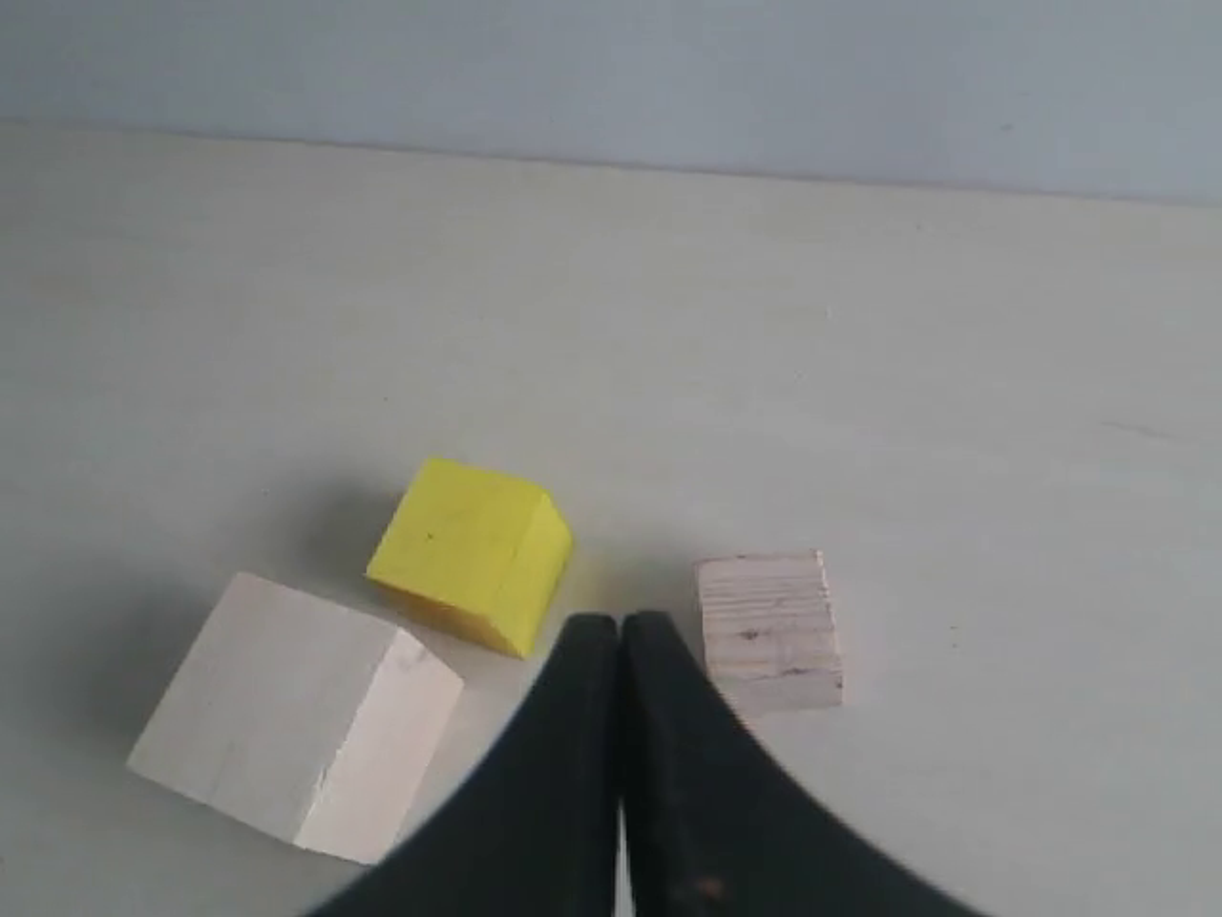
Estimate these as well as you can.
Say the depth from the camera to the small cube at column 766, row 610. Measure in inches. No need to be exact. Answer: around 14 inches
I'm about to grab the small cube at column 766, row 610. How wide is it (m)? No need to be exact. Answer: around 0.05 metres
